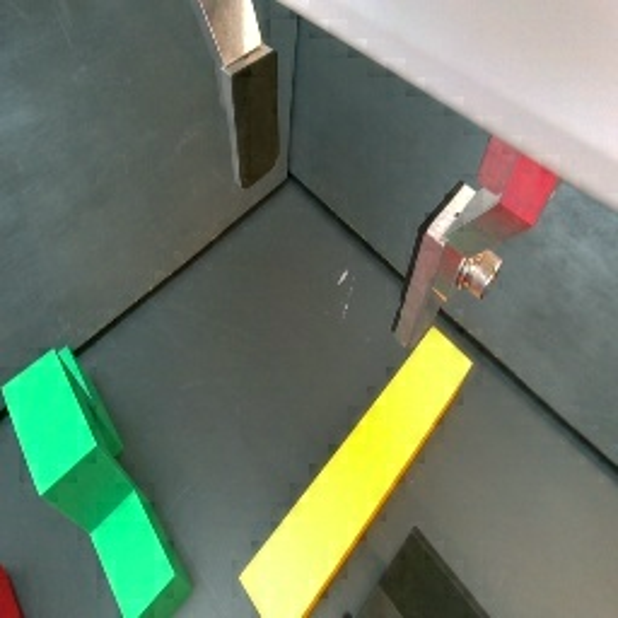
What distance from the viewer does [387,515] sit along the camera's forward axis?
10.79 inches

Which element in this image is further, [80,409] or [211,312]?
[211,312]

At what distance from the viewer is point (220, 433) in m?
0.303

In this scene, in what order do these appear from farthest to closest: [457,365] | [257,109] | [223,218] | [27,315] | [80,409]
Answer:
[223,218] > [27,315] > [457,365] > [80,409] > [257,109]

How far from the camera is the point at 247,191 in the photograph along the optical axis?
1.343 ft

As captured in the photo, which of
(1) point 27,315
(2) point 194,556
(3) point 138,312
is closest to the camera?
(2) point 194,556

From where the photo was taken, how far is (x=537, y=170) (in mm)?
86

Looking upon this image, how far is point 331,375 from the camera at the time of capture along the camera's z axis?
32.7 cm

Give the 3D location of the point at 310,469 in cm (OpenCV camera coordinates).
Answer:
(0.7, 9.1, 29.0)

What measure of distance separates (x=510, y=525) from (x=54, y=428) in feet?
0.983

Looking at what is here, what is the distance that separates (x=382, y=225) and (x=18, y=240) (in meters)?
0.322

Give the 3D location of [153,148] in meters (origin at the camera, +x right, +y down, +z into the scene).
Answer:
(-0.141, -0.116, 0.357)

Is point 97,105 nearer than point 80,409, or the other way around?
point 80,409

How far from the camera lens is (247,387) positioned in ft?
1.057

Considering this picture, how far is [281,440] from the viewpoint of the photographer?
0.300m

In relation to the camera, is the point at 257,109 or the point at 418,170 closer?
the point at 257,109

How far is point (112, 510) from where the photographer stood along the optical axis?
9.16 inches

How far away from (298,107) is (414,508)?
32.8 centimetres

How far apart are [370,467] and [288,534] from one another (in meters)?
0.063

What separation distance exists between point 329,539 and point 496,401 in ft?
0.573

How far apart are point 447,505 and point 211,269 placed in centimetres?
26.5

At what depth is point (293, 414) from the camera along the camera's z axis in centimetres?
31.1

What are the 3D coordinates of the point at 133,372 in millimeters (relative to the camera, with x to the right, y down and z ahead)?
(-146, 40, 329)
